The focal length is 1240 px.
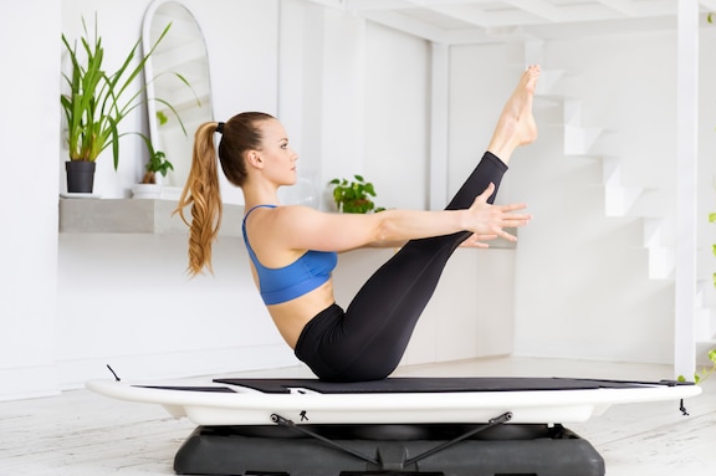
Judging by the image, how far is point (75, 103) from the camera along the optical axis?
5.53m

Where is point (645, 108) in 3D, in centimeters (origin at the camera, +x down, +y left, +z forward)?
(-82, -183, 786)

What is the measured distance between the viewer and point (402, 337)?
12.1 ft

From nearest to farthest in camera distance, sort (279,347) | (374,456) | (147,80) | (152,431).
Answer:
(374,456) → (152,431) → (147,80) → (279,347)

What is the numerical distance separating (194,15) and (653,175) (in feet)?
10.3

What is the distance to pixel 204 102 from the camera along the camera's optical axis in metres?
6.51

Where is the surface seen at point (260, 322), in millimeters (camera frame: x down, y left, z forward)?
(489, 565, 7183)

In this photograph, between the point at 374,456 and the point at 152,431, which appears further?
the point at 152,431

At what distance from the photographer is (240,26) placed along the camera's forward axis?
6907 mm

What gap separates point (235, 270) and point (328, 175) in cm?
86

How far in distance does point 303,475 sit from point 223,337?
3481mm

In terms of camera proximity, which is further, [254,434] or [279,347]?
[279,347]

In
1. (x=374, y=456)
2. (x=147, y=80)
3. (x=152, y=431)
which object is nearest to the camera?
(x=374, y=456)

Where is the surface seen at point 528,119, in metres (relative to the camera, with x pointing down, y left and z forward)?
(-0.37, -0.54, 3.90)

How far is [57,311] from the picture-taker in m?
5.77

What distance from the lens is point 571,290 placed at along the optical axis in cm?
814

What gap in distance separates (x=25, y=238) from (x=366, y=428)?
2402 millimetres

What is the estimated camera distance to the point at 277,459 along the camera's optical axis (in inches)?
136

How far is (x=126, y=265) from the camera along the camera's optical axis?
6.16 m

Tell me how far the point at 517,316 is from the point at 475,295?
60cm

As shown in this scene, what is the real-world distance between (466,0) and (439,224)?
3818 mm

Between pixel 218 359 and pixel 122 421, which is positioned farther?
pixel 218 359

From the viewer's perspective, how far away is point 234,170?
3.78 m
